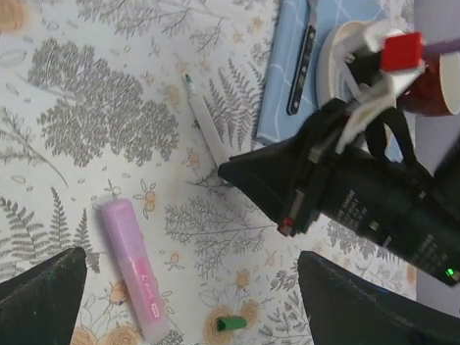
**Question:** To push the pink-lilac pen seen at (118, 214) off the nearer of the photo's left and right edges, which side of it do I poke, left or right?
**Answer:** right

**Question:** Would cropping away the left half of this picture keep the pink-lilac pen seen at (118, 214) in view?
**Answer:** no

